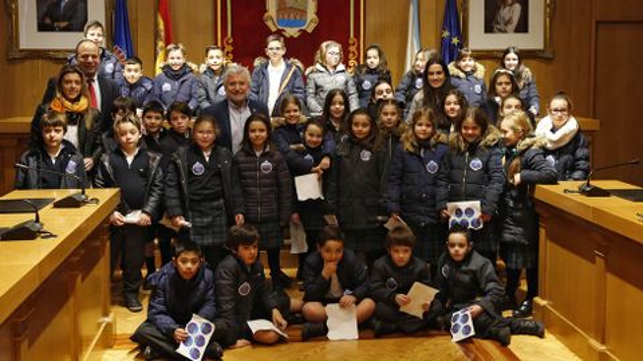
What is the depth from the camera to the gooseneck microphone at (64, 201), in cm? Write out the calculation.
Opposite edges: (15, 164), (96, 201)
Real size parallel to the image plane ≈ 44.7 cm
Size in pixels = sqrt((96 - 15)^2 + (201 - 164)^2) = 89 px
Focal length ≈ 890 px
Distance = focal length * real size / size in pixels = 890 * 44.7 / 89 = 447.0 cm
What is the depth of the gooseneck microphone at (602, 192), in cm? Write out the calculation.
Opposite edges: (577, 190), (641, 160)
Real size parallel to the image plane ≈ 38.1 cm
Size in pixels = sqrt((641 - 577)^2 + (190 - 160)^2) = 71 px
Distance = focal length * real size / size in pixels = 890 * 38.1 / 71 = 477.6 cm
